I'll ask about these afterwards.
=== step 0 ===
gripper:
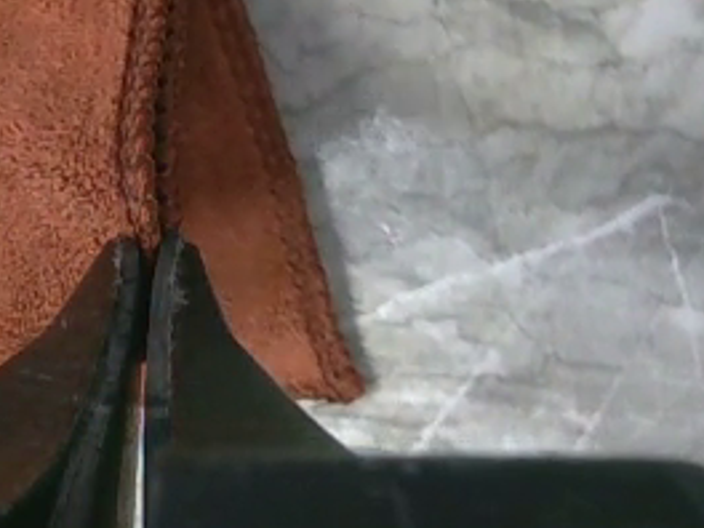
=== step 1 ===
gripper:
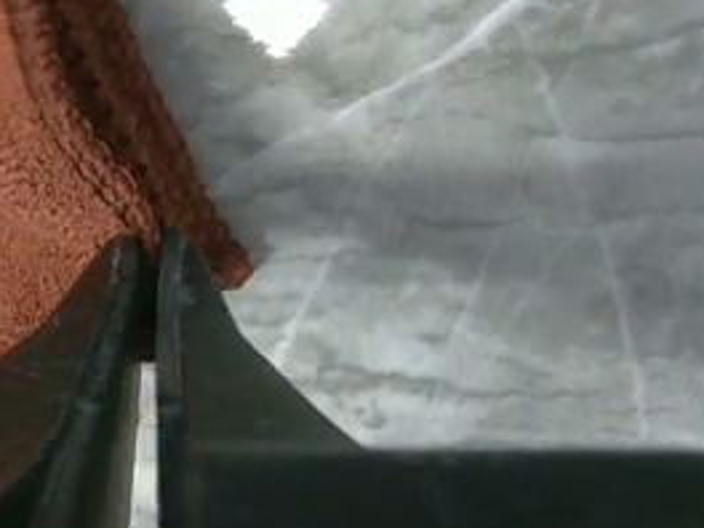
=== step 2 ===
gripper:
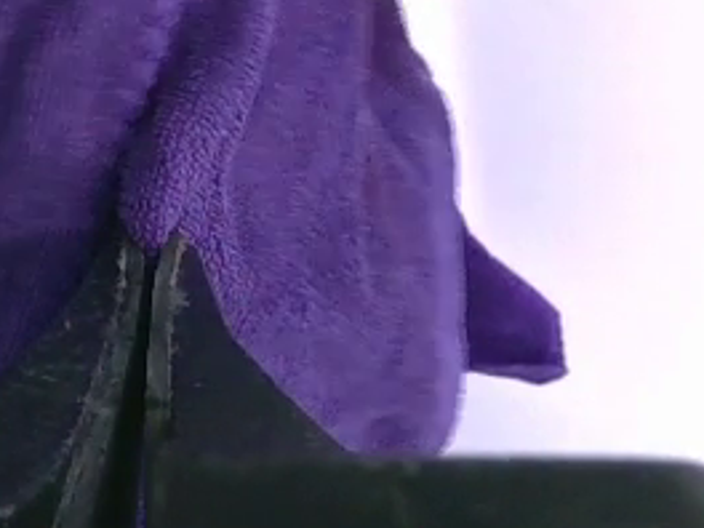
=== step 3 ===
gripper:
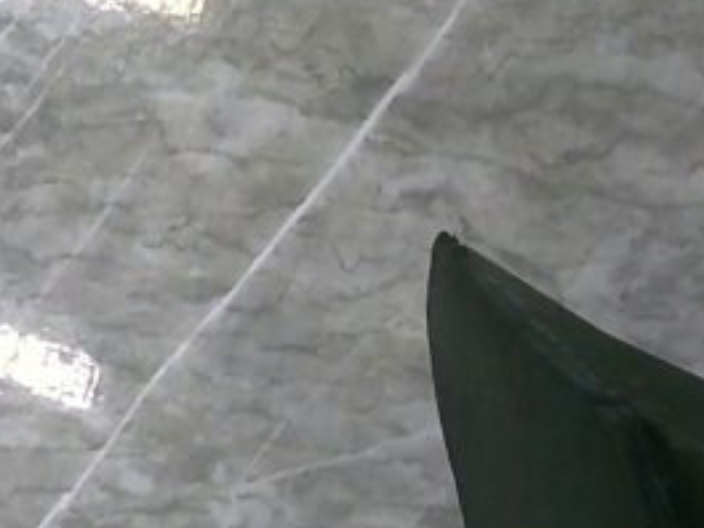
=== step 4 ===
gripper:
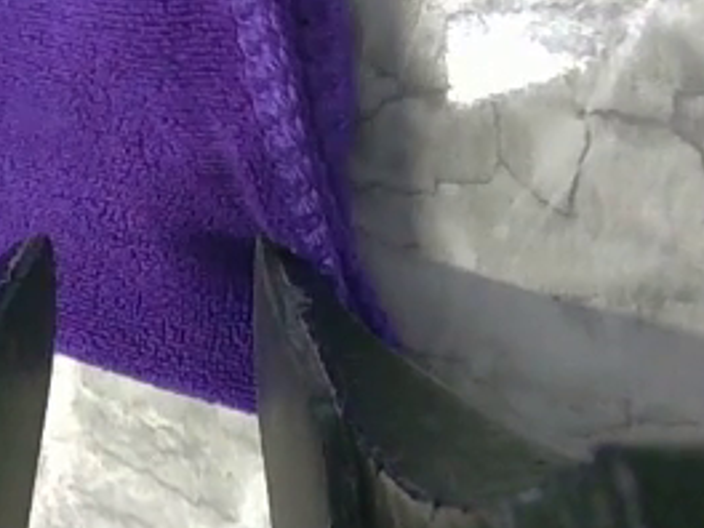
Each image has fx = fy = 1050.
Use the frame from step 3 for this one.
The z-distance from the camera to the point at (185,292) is 28 cm.
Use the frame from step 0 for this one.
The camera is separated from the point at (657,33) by 17 cm.
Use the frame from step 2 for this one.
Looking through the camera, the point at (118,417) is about 9 cm away.
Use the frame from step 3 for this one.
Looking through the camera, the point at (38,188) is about 28 cm away.
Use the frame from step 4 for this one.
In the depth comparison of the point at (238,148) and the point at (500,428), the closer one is the point at (500,428).
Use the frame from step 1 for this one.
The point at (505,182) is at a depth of 15 cm.
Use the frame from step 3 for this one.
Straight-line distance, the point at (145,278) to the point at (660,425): 21 cm.
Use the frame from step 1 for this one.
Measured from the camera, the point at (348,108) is 15 cm away.
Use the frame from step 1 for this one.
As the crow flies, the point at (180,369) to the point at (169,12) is 7 cm.
